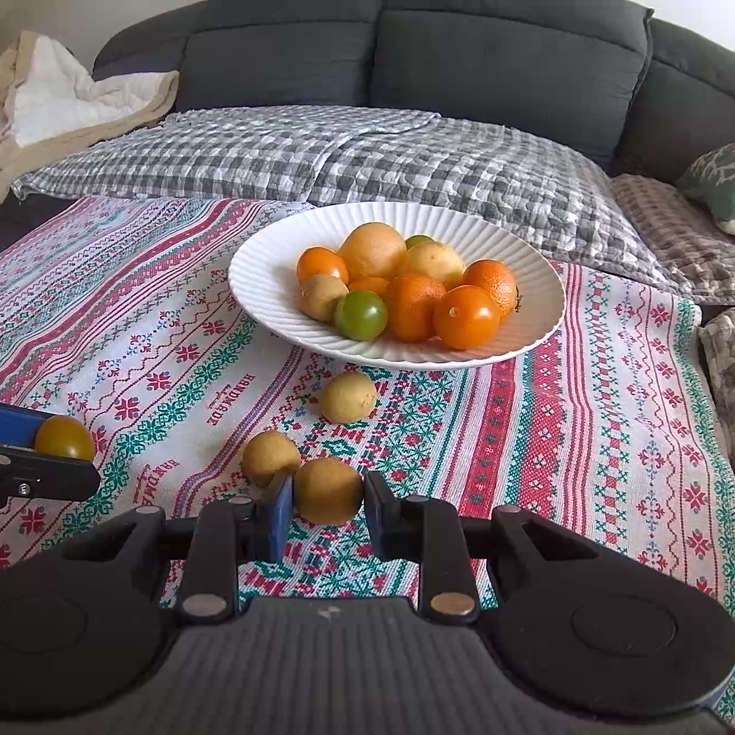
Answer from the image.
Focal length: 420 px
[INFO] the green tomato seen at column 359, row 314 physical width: 0.03 m
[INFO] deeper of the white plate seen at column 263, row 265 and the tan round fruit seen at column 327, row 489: the white plate
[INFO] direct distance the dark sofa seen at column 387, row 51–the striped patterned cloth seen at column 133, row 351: 0.89 m
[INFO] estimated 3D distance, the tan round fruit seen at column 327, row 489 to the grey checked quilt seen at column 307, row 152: 0.40 m
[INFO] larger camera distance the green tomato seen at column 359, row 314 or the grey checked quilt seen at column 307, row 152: the grey checked quilt
